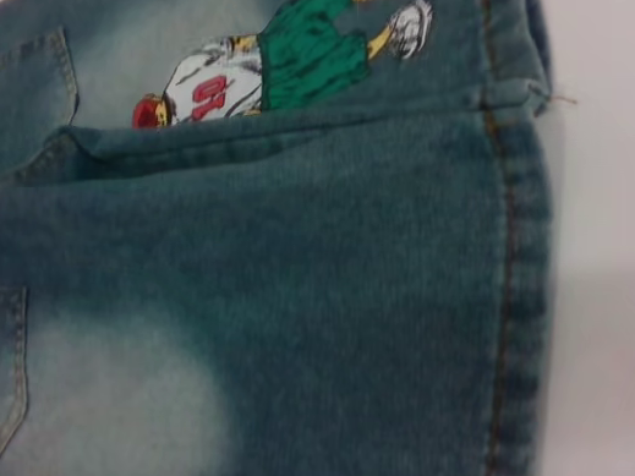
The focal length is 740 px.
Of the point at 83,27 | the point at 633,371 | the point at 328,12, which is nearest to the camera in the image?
the point at 633,371

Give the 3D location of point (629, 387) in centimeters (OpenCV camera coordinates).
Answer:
(9.1, 4.4, 21.9)

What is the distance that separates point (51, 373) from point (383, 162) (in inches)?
7.43

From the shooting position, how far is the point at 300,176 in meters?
0.288

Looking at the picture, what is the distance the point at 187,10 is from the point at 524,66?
196 millimetres

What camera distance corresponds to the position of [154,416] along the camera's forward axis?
0.306 meters

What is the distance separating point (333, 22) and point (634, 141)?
14.6 centimetres

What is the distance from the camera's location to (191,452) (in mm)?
290

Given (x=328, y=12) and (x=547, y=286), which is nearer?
(x=547, y=286)

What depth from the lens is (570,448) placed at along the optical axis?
222 mm

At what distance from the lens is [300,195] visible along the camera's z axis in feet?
0.951

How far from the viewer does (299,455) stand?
26.5cm

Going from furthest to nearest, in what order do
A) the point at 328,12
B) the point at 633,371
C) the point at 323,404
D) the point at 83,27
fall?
the point at 83,27 > the point at 328,12 > the point at 323,404 > the point at 633,371

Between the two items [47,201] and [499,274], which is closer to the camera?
[499,274]

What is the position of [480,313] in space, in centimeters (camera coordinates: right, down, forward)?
(5.4, 2.5, 24.8)

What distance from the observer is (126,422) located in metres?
0.312

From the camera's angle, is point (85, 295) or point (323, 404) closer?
point (323, 404)

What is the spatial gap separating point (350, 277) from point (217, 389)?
0.071 m

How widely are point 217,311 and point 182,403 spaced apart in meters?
0.040

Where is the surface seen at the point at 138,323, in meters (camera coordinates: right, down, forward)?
(-0.079, 0.038, 0.327)

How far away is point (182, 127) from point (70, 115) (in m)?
0.112

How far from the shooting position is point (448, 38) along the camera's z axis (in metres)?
0.298

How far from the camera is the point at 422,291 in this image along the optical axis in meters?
0.260
